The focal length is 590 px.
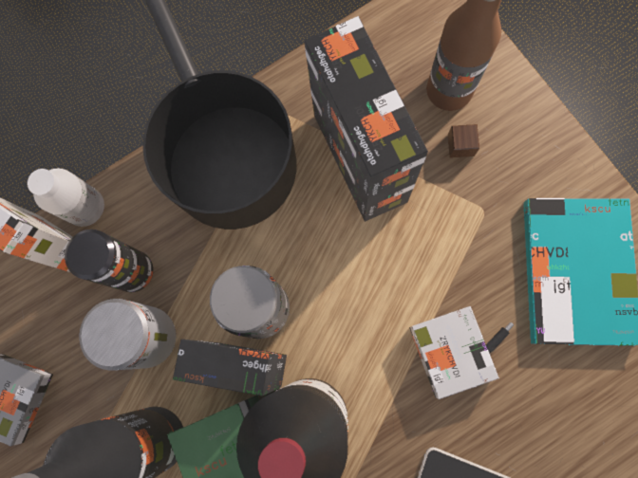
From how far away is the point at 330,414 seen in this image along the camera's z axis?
45.7cm

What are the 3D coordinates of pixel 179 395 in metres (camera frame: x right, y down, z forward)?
(-0.166, 0.188, 0.700)

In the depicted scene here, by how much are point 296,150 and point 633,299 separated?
17.11 inches

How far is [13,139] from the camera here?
1.567 m

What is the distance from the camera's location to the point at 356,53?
57.1 centimetres

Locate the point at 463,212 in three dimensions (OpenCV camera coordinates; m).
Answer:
(0.178, -0.032, 0.728)

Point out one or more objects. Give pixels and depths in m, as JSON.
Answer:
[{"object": "bottle", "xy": [65, 196], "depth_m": 0.666}, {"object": "book", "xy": [581, 271], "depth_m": 0.690}, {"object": "box", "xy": [211, 444], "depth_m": 0.563}]

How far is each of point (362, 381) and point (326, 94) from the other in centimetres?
33.3

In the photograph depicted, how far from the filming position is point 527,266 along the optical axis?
0.710m

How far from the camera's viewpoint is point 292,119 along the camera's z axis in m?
0.762

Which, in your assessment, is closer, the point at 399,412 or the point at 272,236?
the point at 399,412

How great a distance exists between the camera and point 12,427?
26.49 inches

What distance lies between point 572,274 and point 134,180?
1.802ft

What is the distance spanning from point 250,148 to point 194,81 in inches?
4.52

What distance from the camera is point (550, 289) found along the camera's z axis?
68.7 centimetres

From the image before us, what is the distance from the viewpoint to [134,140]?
1550mm
